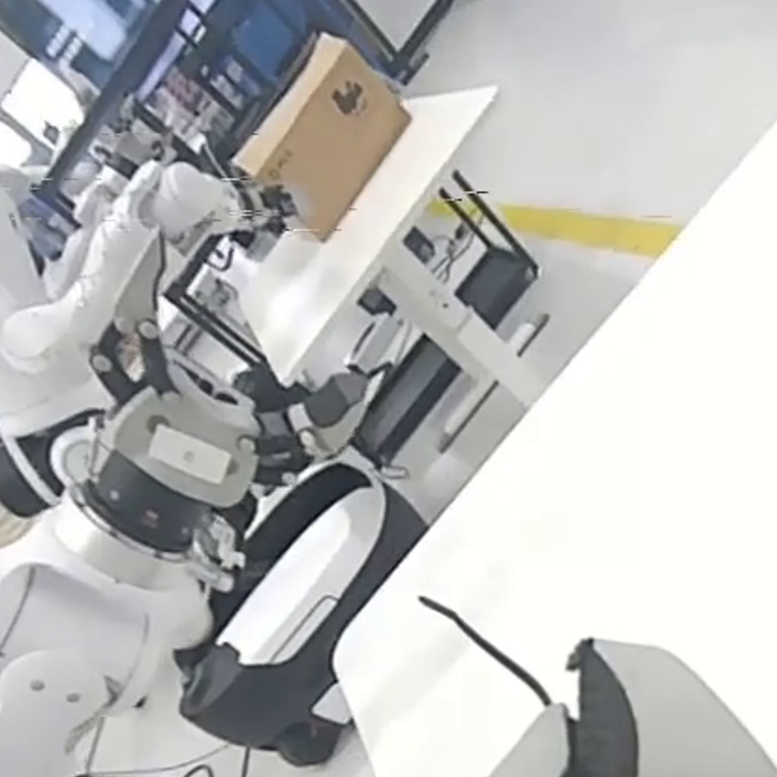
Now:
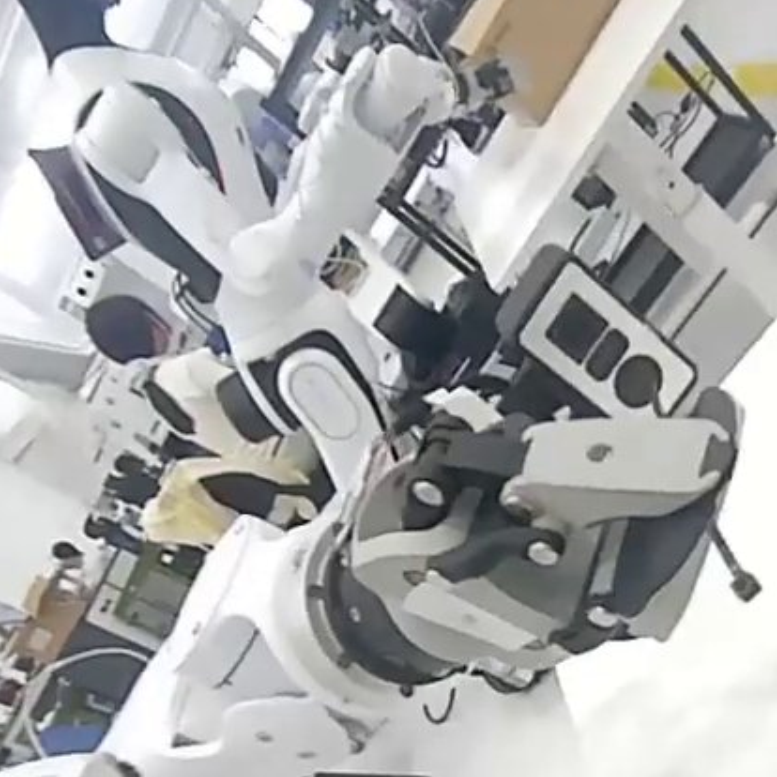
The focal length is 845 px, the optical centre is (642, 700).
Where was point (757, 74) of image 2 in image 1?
[521, 215]
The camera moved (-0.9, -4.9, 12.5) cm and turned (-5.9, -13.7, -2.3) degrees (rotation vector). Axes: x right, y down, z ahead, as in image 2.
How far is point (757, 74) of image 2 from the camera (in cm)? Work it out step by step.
Match in image 1: (521, 215)
Lens distortion: too large to triangulate
Depth ≈ 246.4 cm
